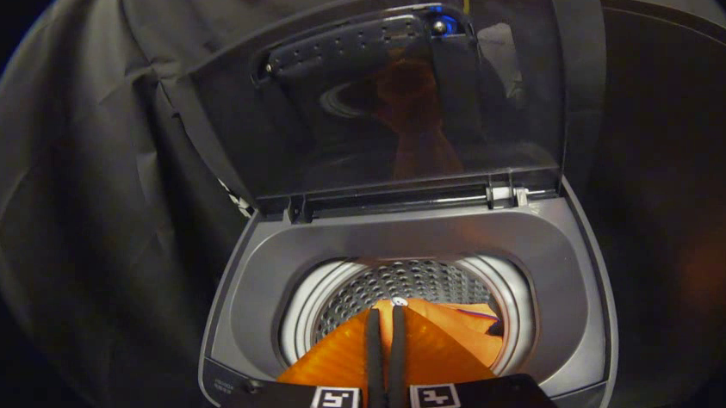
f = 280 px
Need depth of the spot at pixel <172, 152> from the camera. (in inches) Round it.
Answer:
about 22 in
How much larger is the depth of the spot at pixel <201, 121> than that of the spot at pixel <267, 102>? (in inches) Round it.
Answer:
about 14 in
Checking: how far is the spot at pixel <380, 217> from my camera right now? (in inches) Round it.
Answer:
about 11 in
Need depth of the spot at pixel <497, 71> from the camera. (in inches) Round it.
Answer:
about 7 in
